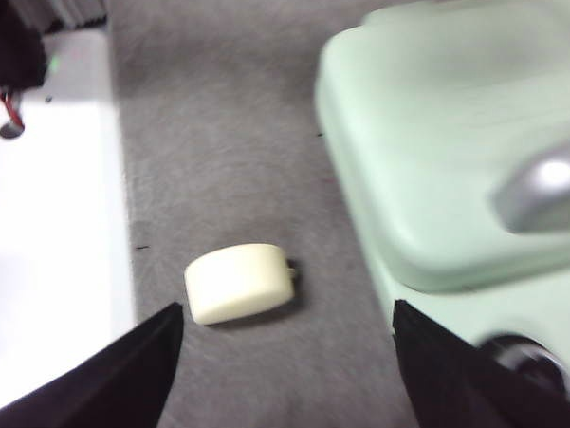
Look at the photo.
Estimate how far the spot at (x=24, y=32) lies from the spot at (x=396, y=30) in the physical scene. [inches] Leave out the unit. 11.3
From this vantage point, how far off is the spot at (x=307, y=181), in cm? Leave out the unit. 31.8
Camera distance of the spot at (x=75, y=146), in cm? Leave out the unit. 33.5
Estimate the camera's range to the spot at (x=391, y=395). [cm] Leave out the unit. 25.2
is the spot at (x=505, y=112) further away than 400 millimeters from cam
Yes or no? no
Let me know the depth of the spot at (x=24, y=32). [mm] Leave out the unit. 339
